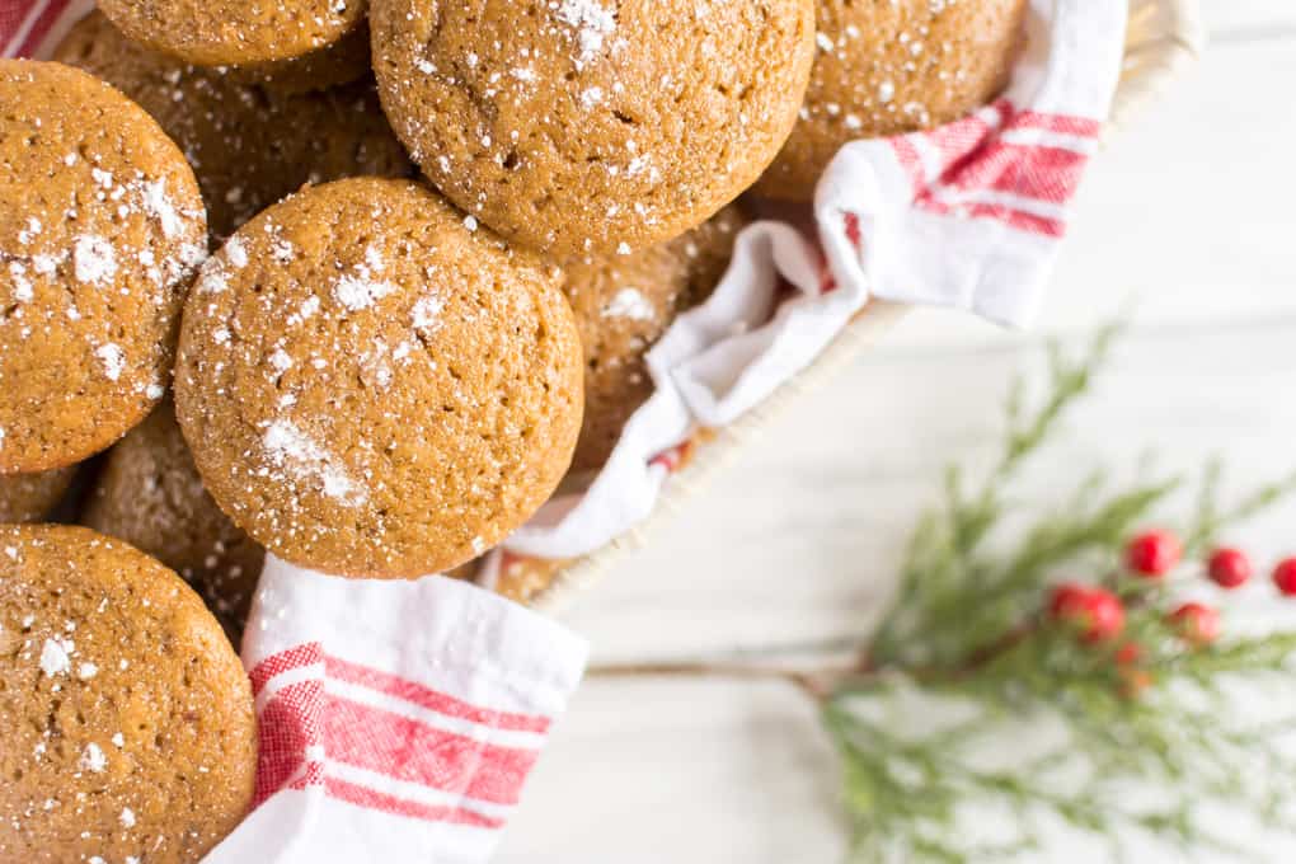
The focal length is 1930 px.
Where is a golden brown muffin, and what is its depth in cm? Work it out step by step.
Position in the image: (375, 380)
Edges: (196, 290), (562, 473)
Size in pixels = sqrt((562 - 196)^2 + (473 - 290)^2) = 409 px
True size: about 6.9 cm
Depth = focal length * true size / size in pixels = 1930 * 6.9 / 409 = 32.6 cm
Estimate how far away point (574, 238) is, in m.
0.333
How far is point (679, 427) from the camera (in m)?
0.371
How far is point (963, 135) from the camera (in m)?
0.369
